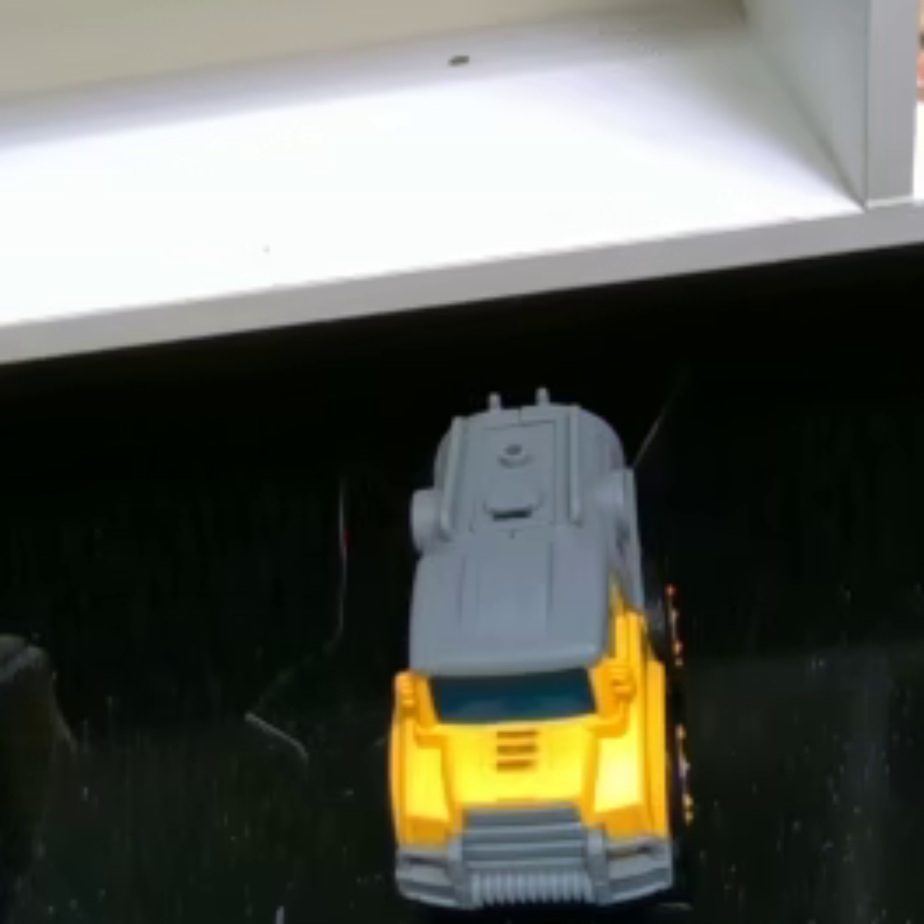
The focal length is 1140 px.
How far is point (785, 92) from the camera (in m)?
0.367
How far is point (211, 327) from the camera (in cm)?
30.6
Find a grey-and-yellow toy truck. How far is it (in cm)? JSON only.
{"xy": [537, 687], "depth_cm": 22.3}
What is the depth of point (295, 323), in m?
0.307
